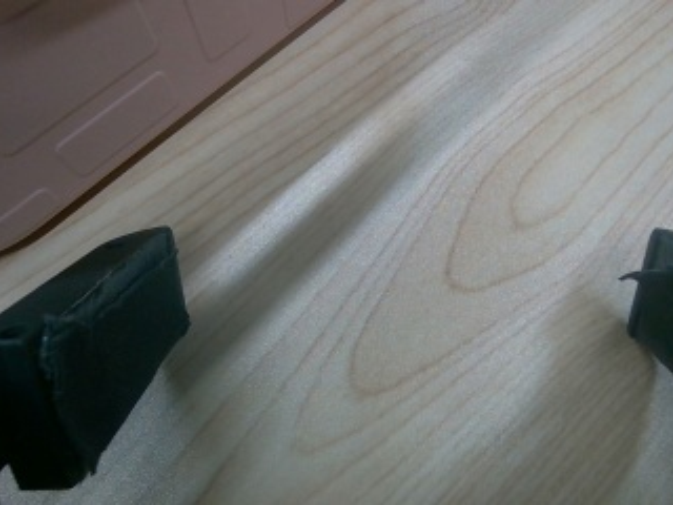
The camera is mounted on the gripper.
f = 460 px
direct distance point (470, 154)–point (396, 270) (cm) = 4
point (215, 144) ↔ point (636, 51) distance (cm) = 12
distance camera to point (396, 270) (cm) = 10
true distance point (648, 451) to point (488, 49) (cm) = 11
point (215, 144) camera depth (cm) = 12
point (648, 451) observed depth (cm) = 9
